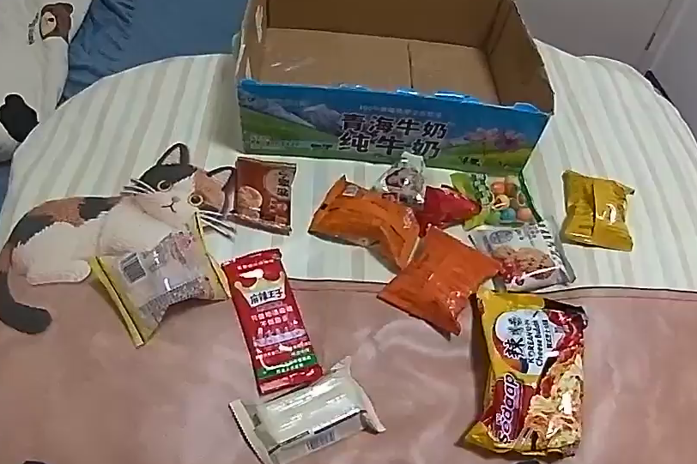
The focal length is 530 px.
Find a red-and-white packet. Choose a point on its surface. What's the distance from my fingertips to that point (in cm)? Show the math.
Where the fingertips would meet: at (274, 443), depth ≈ 13.1 cm
Red-and-white packet: at (264, 302), depth ≈ 47.3 cm
Ahead = object depth − fingertip depth = 47.3 − 13.1 = 34.2 cm
Right of the fingertips ≈ -0.9 cm
Down from the fingertips ≈ -3.7 cm
Straight-line distance = √(ahead² + right² + down²) = √(34.2² + (-0.9)² + (-3.7)²) = 34.4 cm
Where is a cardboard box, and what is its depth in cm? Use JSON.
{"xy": [354, 65], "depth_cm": 60.5}
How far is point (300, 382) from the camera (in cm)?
44.8
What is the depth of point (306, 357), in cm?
45.8
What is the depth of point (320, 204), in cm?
52.2
